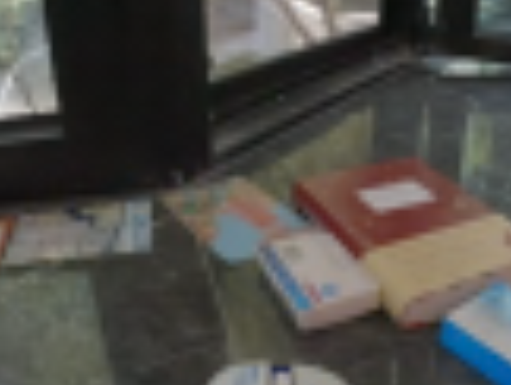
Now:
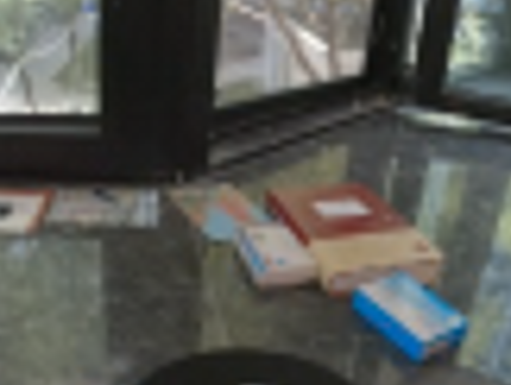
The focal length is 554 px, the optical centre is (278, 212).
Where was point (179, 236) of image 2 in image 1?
[182, 263]
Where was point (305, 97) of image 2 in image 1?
[319, 57]
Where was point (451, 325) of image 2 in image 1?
out of view
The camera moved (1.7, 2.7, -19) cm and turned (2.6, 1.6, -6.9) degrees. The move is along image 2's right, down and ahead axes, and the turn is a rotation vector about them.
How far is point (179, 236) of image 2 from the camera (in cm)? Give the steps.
Match in image 1: (182, 263)
Lens distortion: small
Corrected for the turn = (182, 263) rotated by (-2.6, -1.6, 6.9) degrees = (158, 276)
Parallax in y = 276 - 236 = 40 px
Pixels from centre = 276 - 212 = 64 px
Depth = (focal length * move down - pixels from centre * move ahead) / parallax = (554 * 2.7 - 64 * (-19)) / 40 = (1495.8 - (-1216)) / 40 = 2711.8 / 40 = 67.8 cm
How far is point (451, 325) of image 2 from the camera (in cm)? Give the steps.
Match in image 1: out of view, so can't triangulate
Depth ~ 52.6 cm
